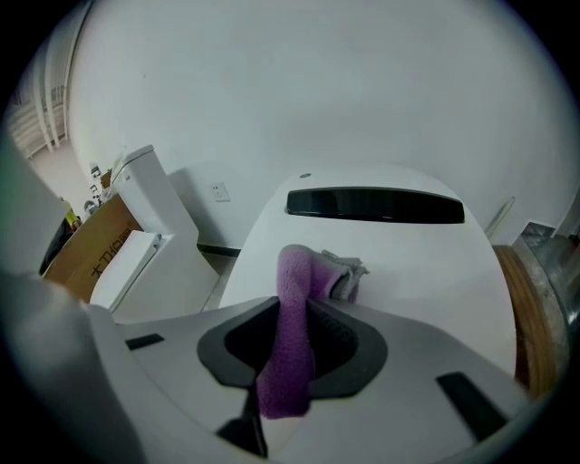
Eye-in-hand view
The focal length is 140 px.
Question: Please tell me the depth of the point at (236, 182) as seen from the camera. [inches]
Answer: Around 18.3 inches.

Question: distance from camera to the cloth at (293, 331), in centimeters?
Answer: Around 8.8 centimeters.

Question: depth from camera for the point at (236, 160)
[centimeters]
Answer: Around 40.6 centimeters.

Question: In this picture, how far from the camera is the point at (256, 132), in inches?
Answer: Around 13.2 inches.

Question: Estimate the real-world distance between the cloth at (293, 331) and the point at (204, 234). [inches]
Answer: Around 33.7 inches.

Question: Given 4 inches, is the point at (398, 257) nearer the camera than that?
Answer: Nope.

